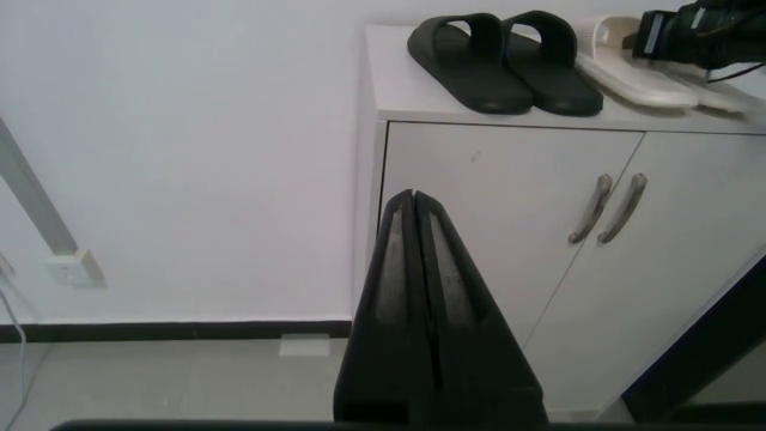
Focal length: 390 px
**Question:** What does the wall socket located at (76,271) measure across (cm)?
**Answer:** Probably around 7.1 cm.

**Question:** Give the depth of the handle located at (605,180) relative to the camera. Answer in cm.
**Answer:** That's 35.3 cm.

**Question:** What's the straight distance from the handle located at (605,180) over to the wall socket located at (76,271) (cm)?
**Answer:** It comes to 78.5 cm.

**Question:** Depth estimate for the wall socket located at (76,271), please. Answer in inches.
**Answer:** The wall socket located at (76,271) sits about 25.5 in away.

